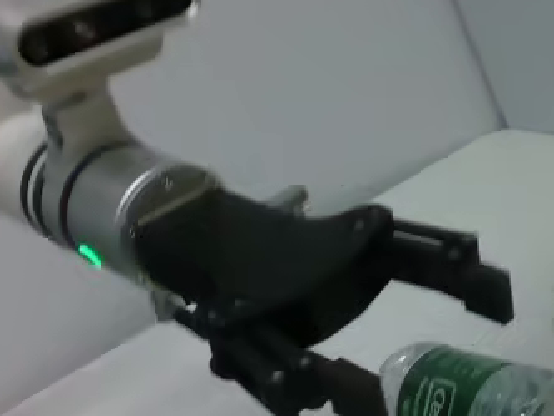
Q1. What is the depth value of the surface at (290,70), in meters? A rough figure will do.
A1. 0.92 m

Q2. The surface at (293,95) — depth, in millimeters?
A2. 931 mm

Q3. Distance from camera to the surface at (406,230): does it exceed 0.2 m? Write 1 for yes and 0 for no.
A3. 1

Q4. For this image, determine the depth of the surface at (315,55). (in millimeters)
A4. 924 mm

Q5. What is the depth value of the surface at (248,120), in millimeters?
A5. 929 mm

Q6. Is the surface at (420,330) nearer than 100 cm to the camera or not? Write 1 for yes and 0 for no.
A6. 1

